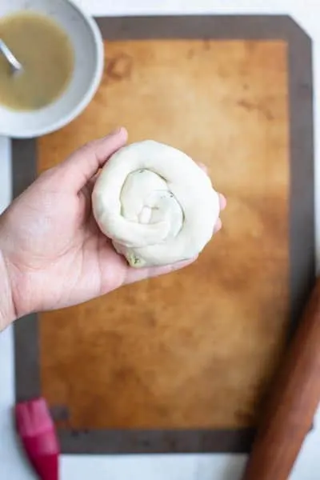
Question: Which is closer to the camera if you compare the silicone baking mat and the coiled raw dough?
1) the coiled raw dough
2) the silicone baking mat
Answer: 1) the coiled raw dough

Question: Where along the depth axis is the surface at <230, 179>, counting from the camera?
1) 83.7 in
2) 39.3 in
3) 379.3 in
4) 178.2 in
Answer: 2) 39.3 in

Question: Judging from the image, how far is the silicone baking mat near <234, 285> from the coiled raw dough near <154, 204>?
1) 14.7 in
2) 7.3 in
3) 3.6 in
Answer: 2) 7.3 in

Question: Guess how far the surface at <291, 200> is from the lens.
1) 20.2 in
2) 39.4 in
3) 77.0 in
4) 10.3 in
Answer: 2) 39.4 in

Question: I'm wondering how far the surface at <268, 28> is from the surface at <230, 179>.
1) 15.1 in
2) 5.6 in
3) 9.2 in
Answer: 2) 5.6 in

